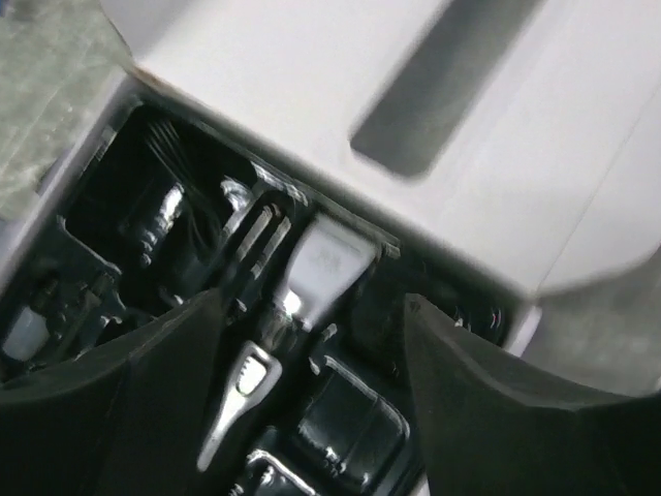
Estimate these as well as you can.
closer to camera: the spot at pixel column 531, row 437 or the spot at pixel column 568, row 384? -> spot at pixel column 531, row 437
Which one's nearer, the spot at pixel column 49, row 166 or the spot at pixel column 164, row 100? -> spot at pixel column 164, row 100
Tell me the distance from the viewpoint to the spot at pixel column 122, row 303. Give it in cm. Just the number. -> 25.9
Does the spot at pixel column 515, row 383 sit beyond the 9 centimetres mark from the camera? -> nope
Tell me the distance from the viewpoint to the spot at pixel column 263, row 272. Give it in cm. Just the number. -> 24.5
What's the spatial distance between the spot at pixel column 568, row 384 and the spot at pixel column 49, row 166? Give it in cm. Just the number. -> 38.9
